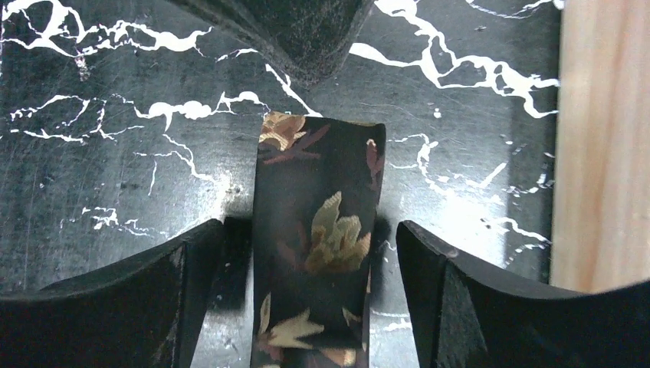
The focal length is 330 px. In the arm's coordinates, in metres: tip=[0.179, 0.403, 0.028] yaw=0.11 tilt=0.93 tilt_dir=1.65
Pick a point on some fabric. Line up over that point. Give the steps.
Fabric: at (319, 170)
Going straight down, the gripper lands at: (308, 226)
Error right in the image ~ 0.003 m
Error up in the image ~ 0.021 m
Image right, in the arm's axes = (cos(yaw), sin(yaw)) = (cos(0.11), sin(0.11)) = (0.994, 0.110)
Image up, in the arm's axes = (-sin(yaw), cos(yaw)) = (-0.110, 0.994)
Move = error right * image right + error up * image up = 0.003 * (0.994, 0.110) + 0.021 * (-0.110, 0.994) = (0.001, 0.021) m
Goal = tip + move = (0.179, 0.403) + (0.001, 0.021) = (0.180, 0.424) m
Distance to move = sqrt(0.001**2 + 0.021**2) = 0.021 m
Lined up to begin with (within 0.02 m)? 0.021 >= 0.02, so no
